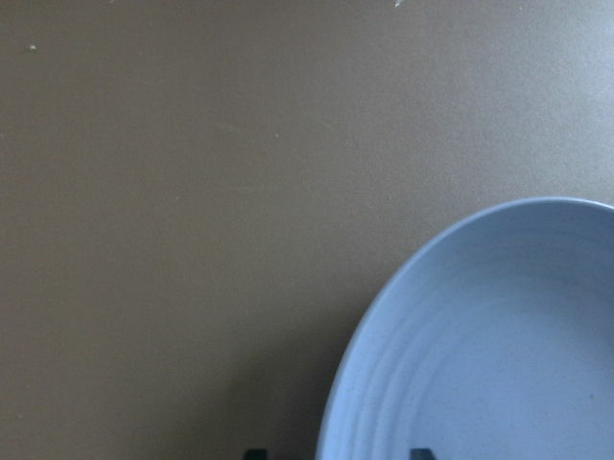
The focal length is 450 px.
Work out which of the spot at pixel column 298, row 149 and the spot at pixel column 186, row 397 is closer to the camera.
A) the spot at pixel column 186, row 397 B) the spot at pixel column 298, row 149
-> A) the spot at pixel column 186, row 397
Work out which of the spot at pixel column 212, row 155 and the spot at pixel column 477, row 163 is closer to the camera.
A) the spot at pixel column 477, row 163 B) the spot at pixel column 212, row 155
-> B) the spot at pixel column 212, row 155
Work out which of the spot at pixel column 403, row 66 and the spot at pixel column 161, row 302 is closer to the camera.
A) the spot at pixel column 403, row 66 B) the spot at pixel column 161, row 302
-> B) the spot at pixel column 161, row 302
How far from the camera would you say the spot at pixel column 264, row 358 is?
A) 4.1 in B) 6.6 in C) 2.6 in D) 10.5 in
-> B) 6.6 in
